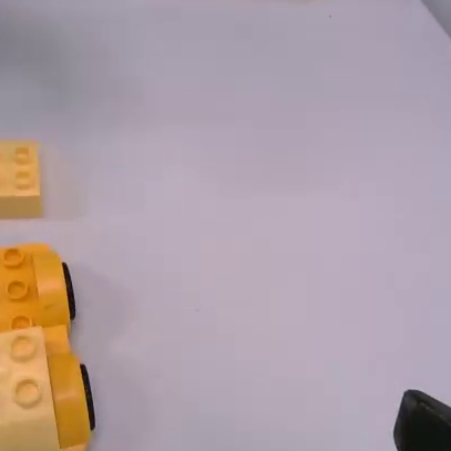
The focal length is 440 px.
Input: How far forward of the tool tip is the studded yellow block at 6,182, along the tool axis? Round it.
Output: 14cm
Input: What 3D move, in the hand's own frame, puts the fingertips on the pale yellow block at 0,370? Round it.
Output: 6cm left, 3cm down, 5cm forward
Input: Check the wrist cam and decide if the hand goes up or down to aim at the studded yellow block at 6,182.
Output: Up
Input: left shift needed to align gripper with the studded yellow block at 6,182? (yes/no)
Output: Yes
